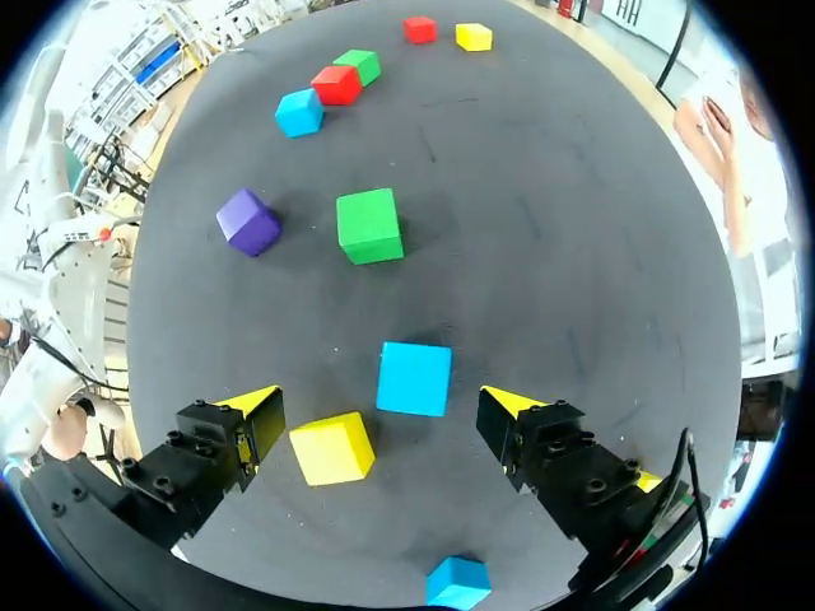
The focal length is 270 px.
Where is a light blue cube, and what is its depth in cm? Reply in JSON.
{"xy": [414, 377], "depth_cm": 11.1}
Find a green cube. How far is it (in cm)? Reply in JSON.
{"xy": [371, 225], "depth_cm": 12.9}
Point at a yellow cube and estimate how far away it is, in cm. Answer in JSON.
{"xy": [333, 448], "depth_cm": 10.7}
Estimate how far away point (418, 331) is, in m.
0.144
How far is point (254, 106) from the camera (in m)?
0.221
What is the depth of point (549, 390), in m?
0.126
